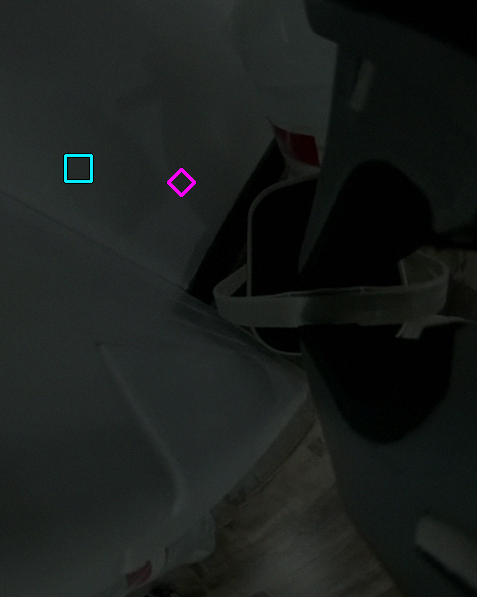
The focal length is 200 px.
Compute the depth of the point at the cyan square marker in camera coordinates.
roughly 170 millimeters
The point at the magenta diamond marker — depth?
roughly 296 millimeters
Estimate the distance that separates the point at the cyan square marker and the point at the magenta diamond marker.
roughly 161 millimeters
